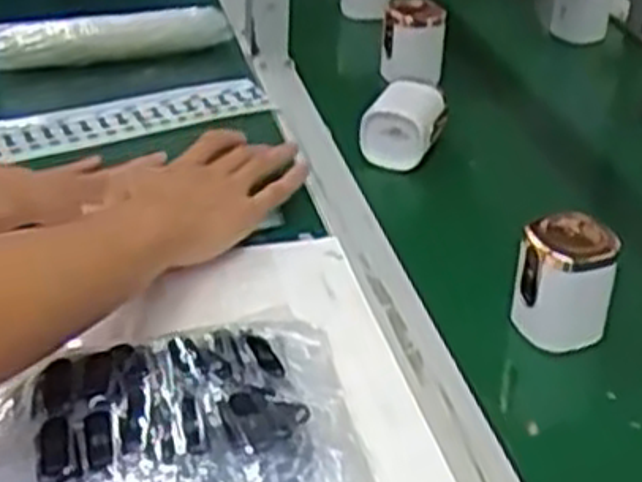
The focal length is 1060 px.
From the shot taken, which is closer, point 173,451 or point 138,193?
point 173,451

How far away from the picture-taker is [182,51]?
1053 mm

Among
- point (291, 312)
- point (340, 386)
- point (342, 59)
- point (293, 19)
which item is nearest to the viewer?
point (340, 386)

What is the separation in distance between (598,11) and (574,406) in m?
0.578

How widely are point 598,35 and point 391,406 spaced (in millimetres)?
681

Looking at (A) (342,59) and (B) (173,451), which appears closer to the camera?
(B) (173,451)

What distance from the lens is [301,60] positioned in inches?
42.06

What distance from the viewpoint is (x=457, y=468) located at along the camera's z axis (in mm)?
586

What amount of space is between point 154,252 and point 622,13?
691 millimetres

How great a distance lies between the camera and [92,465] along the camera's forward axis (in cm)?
53.9

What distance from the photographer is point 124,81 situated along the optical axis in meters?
0.993

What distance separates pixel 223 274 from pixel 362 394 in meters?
0.160

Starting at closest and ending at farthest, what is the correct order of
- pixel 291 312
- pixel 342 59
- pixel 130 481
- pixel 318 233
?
pixel 130 481 < pixel 291 312 < pixel 318 233 < pixel 342 59

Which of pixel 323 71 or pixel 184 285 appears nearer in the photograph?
pixel 184 285

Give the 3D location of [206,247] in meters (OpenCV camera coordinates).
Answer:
(-0.078, 0.004, 0.719)

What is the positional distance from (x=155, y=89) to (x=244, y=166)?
0.236 meters

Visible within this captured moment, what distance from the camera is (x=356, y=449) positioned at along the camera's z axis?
56.9 cm

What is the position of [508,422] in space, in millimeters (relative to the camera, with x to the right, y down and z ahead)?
(128, 123, 724)

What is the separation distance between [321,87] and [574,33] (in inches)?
11.23

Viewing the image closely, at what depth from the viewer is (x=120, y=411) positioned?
56.5 centimetres

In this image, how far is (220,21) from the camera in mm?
1053

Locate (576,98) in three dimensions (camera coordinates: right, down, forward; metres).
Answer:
(0.289, -0.161, 1.186)

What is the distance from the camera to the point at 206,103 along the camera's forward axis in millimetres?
966
